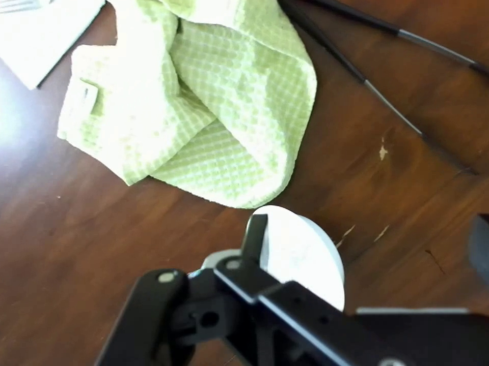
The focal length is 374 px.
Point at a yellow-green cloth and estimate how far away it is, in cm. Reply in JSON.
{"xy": [237, 127], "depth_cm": 39.1}
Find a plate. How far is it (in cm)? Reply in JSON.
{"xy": [302, 254], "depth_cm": 36.4}
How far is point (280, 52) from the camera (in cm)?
37.3
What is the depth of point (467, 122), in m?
0.38
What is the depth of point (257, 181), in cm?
41.4
